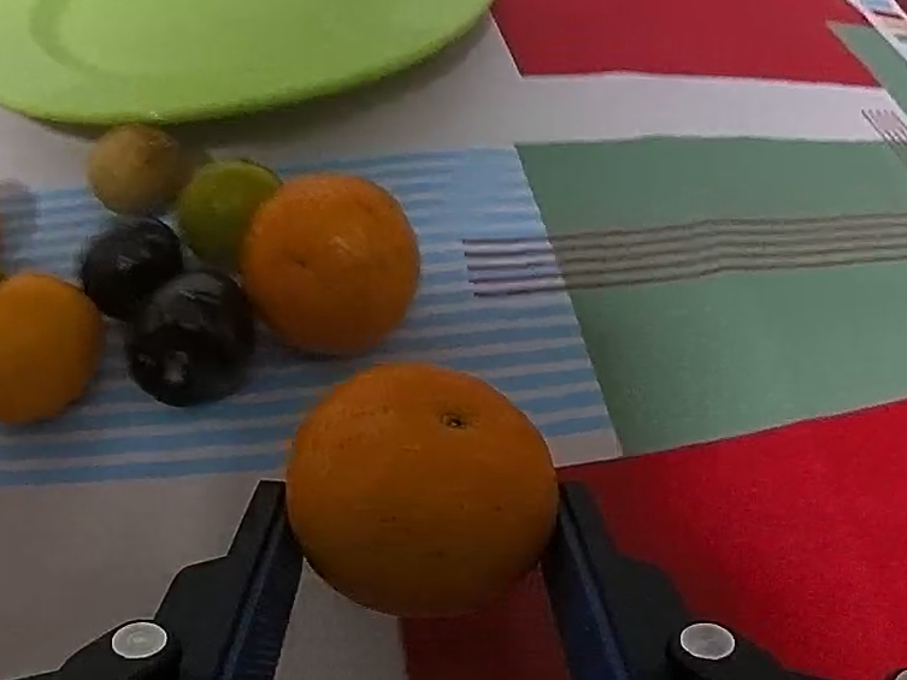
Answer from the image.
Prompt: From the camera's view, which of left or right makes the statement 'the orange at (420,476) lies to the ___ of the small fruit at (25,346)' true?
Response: right

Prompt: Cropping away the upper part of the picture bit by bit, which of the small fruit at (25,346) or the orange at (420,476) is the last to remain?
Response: the orange

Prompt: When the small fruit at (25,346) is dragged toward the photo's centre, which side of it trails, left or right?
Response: left

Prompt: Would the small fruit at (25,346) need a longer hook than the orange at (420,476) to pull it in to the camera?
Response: yes

